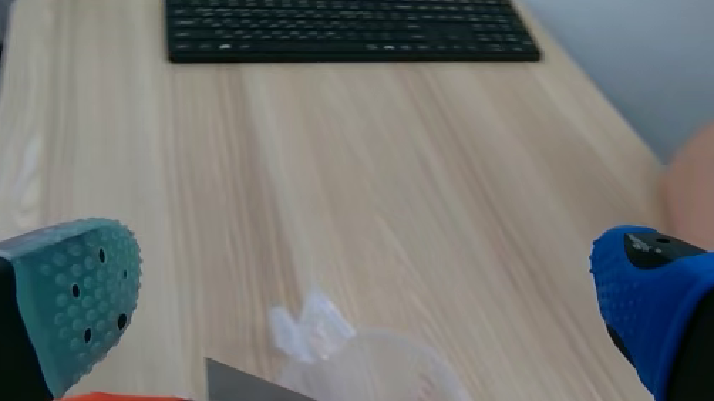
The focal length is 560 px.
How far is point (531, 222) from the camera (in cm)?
47.9
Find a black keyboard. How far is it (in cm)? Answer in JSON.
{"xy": [214, 26], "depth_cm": 55.9}
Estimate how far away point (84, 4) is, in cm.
56.5
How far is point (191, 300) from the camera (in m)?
0.370
